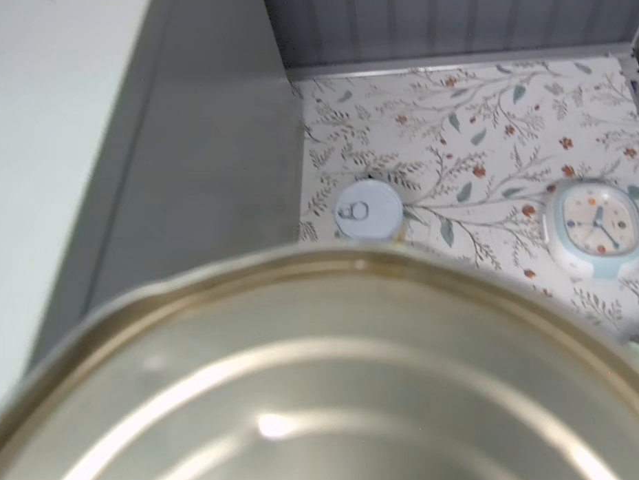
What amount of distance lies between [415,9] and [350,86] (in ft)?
0.444

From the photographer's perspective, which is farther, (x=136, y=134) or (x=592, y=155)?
(x=592, y=155)

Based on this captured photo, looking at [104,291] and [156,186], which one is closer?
[104,291]

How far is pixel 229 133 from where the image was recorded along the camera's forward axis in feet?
1.148

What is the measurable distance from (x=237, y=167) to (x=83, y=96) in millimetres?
156

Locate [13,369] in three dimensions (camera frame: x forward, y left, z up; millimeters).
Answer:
(165, 98, -38)

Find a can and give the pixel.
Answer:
[333, 465]

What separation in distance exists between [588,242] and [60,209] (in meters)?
0.471

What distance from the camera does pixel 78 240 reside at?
187 mm

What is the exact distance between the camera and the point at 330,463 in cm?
14.0

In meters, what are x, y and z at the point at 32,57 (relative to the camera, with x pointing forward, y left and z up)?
(0.234, 0.140, 0.085)

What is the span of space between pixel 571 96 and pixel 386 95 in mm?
252

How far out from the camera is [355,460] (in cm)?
8.5

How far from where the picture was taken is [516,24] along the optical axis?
617 millimetres

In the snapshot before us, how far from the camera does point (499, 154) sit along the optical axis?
0.564 m

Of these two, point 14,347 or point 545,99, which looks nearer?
point 14,347

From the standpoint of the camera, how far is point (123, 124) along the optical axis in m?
0.216

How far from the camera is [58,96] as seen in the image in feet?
0.718
